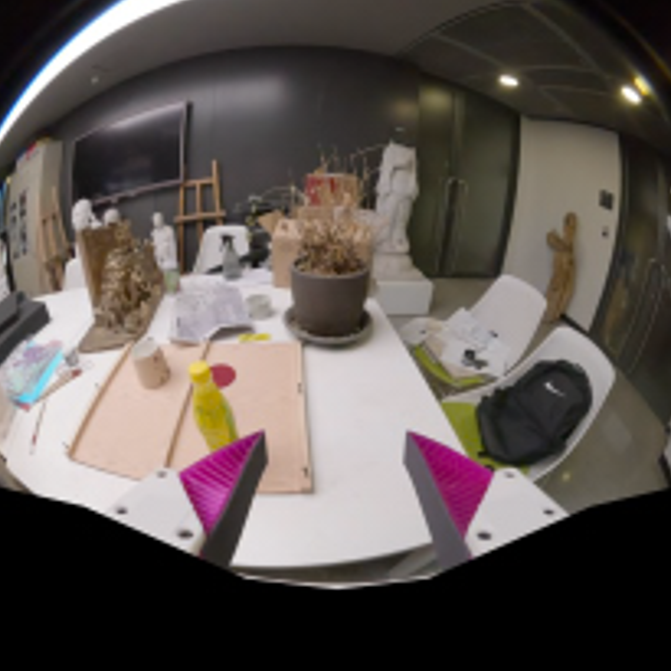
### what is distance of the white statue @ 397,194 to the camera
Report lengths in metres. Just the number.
2.227

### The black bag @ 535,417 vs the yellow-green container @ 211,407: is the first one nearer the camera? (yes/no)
No

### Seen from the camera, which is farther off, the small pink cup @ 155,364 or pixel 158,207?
pixel 158,207

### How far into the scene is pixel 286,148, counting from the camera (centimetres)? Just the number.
226.3

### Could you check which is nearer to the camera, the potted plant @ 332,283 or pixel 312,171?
potted plant @ 332,283

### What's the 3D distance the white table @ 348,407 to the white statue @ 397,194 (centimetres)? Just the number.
217.2

